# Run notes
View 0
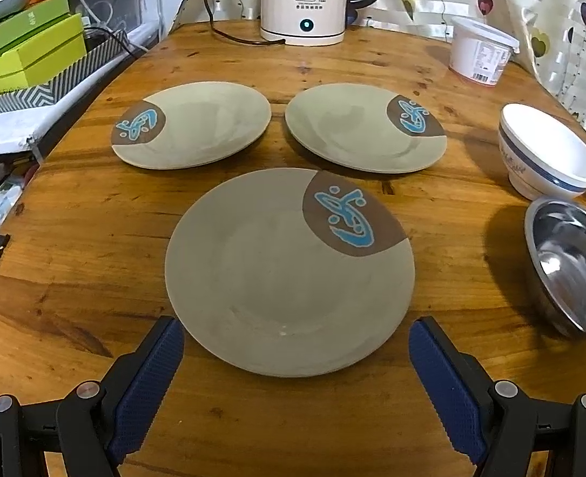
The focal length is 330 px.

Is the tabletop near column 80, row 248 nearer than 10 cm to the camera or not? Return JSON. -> {"result": false}
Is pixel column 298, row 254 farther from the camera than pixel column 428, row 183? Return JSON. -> {"result": false}
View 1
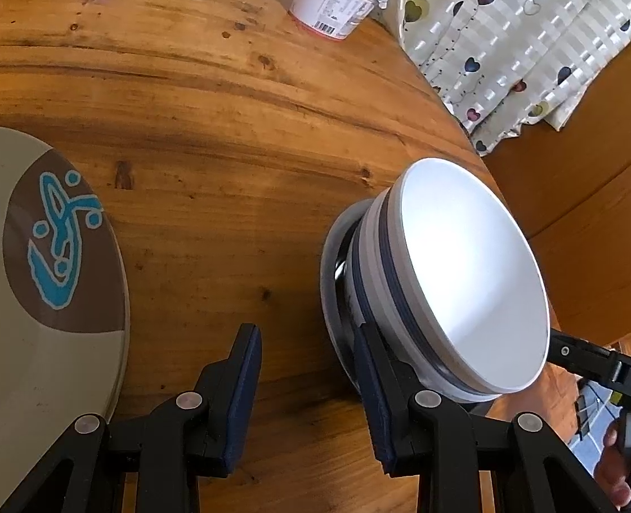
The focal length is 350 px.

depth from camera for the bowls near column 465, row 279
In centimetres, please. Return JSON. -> {"result_cm": 17.0}
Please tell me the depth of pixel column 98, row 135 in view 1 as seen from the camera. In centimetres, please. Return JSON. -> {"result_cm": 15.6}
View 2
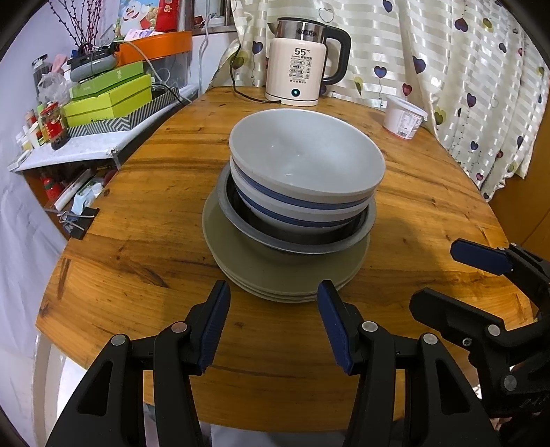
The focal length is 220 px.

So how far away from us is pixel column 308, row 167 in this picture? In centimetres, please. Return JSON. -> {"result_cm": 17.5}
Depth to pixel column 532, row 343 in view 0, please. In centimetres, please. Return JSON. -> {"result_cm": 17.2}
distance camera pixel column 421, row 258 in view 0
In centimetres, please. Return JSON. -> {"result_cm": 21.4}
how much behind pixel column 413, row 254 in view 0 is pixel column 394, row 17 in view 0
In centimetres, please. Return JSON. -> {"result_cm": 34.2}
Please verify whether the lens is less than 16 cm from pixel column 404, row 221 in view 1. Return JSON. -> {"result": true}
